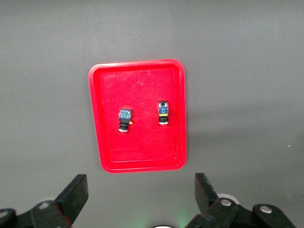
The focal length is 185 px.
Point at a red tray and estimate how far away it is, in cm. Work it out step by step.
Location: (142, 81)
Opposite edges: (135, 61), (143, 171)
Span in pixels = sqrt((143 - 135)**2 + (171 - 61)**2) = 110 px
Actual span ~ 33.1 cm
Distance from the camera = focal length * actual span / span in pixels = 185 * 33.1 / 110 = 55.7 cm
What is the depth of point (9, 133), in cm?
56.8
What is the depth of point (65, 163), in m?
0.60
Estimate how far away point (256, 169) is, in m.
0.61
